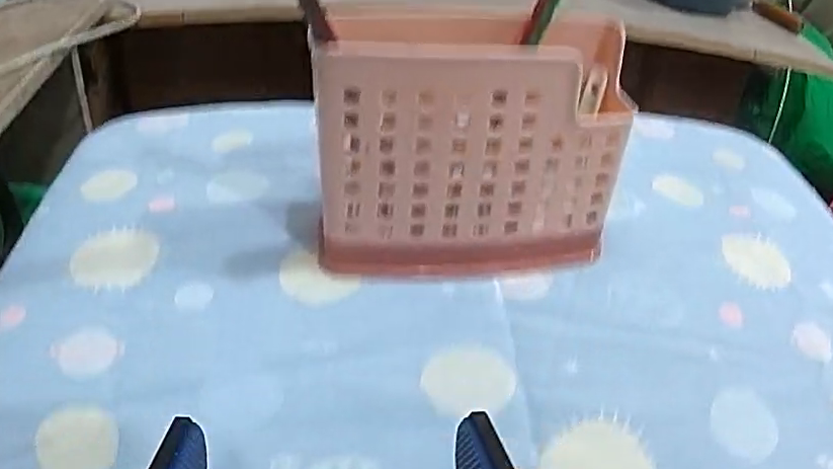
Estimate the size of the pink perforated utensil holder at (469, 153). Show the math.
Physical size ≈ 15.7 cm
Opposite edges: (473, 11), (473, 274)
Size in the image = 274 − 11 = 263 px
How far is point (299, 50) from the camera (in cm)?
82.0
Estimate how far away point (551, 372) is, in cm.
31.6
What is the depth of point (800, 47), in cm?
72.0
